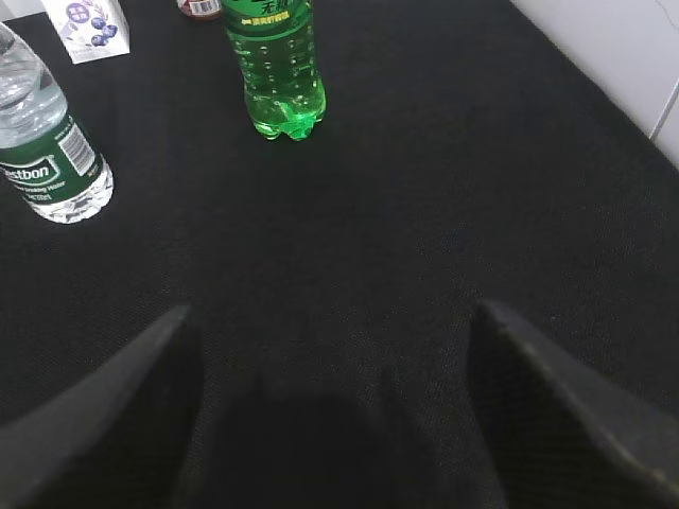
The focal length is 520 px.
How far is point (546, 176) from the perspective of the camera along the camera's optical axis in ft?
1.149

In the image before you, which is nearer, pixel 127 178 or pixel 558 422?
pixel 558 422

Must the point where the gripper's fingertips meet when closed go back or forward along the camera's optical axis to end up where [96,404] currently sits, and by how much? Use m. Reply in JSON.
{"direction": "back", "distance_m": 0.041}

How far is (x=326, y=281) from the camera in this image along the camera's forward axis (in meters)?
0.315

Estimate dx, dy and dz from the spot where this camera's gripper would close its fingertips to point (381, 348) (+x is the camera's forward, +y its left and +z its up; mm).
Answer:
(167, -23, -37)

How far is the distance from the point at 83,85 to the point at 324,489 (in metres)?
0.384

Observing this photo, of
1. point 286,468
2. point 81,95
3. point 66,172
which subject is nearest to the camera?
point 286,468

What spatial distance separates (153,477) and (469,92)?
1.212ft

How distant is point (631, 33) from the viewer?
1.223 feet

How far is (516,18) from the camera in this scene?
0.455m

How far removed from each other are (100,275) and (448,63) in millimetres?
306

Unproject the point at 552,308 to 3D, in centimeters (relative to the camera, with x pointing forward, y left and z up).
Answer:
(29.6, -11.9, -4.1)

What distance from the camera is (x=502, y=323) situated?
10.2 centimetres

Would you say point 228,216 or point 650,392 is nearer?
point 650,392

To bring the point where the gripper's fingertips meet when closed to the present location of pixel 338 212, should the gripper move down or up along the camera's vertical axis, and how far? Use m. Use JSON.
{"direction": "up", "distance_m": 0.040}

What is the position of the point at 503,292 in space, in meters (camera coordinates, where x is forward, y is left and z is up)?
(0.303, -0.094, -0.033)

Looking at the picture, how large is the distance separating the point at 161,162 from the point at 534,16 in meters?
0.340

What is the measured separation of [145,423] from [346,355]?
0.662 feet

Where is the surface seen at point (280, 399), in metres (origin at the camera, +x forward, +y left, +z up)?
(0.276, 0.032, -0.087)

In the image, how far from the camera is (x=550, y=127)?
1.232 ft

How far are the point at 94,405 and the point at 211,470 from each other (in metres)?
0.202

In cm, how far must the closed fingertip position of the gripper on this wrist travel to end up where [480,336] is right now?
3.3

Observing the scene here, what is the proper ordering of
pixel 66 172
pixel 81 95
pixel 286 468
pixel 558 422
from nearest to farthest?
pixel 558 422, pixel 286 468, pixel 66 172, pixel 81 95

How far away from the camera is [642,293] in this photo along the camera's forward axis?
298mm

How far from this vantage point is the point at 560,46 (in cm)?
43.6

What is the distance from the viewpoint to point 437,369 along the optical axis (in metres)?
0.279

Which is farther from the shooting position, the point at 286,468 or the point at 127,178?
the point at 127,178
